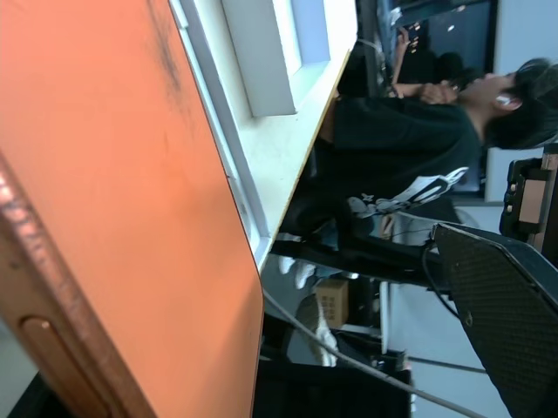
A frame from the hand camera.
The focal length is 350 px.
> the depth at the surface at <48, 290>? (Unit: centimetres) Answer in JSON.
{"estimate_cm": 6.8}
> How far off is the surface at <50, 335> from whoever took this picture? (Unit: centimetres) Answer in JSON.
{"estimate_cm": 7.2}
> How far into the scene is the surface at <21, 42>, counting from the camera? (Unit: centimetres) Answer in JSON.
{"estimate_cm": 6.7}
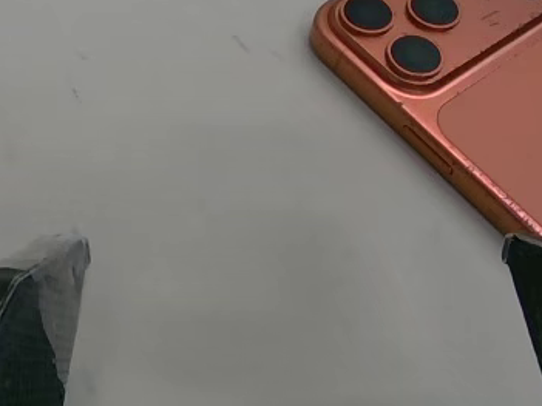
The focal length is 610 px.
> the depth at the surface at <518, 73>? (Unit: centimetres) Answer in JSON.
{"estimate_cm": 17.1}
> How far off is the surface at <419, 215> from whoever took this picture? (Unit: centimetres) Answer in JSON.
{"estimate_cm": 15.3}
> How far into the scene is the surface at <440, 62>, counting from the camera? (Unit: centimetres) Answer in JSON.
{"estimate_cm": 16.5}
